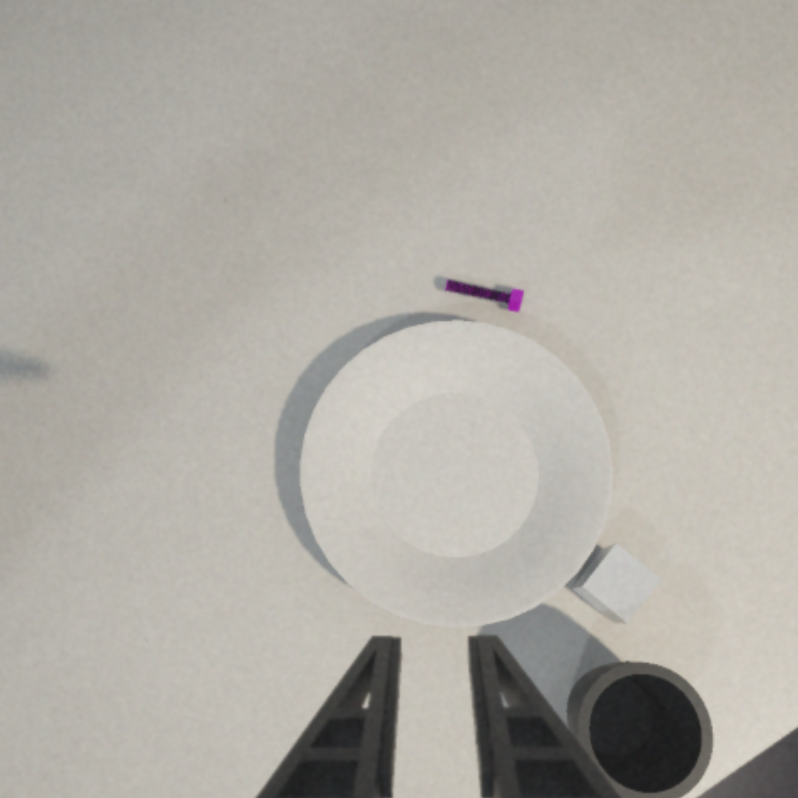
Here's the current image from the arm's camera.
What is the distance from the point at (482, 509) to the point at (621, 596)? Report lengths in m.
0.082 m.
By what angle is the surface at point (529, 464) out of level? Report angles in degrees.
1 degree.
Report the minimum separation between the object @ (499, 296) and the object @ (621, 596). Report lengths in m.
0.138 m.
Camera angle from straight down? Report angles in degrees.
17 degrees.
